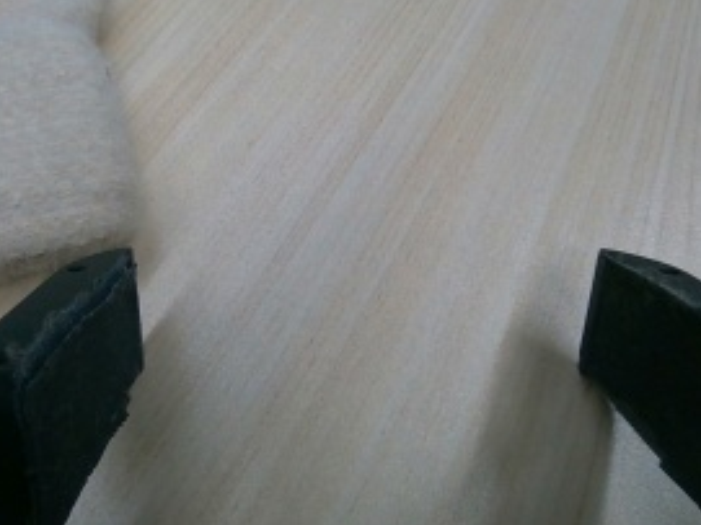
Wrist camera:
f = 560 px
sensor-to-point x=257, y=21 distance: 5.6 in
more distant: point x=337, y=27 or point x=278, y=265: point x=337, y=27
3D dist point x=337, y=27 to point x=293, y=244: 2.5 in
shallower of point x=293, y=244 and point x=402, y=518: point x=402, y=518
